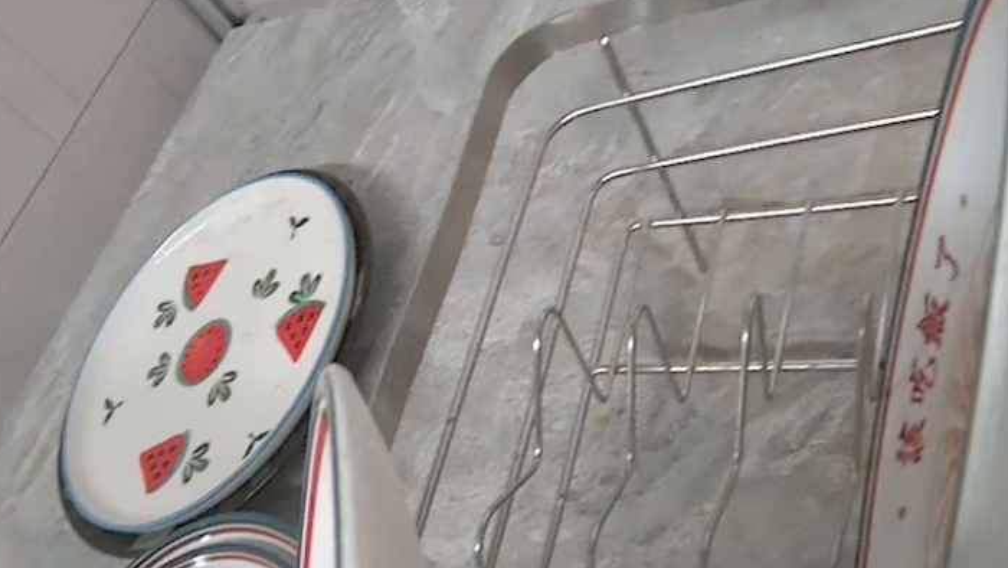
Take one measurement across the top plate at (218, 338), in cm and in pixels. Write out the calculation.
Physical span ≈ 20.8 cm
Opposite edges: (121, 536), (298, 172)
Apparent span = sqrt((298 - 121)^2 + (536 - 172)^2) = 405 px
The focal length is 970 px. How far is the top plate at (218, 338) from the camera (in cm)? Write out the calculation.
Depth = focal length * physical span / apparent span = 970 * 20.8 / 405 = 49.8 cm
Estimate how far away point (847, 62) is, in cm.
39.8
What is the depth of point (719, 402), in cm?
35.4
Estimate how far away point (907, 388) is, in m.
0.280
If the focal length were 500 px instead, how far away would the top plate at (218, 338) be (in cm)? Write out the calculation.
Depth = focal length * physical span / apparent span = 500 * 20.8 / 405 = 25.7 cm
